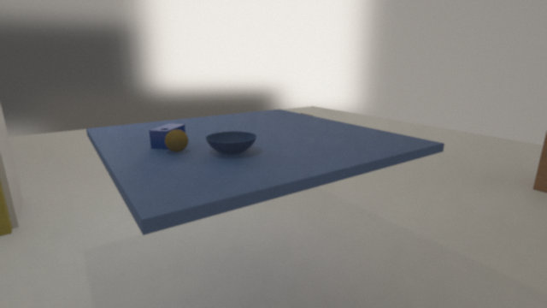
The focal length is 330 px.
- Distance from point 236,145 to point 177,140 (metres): 0.176
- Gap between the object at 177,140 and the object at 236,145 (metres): 0.054
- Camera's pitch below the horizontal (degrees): 16
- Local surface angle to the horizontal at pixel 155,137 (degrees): 90
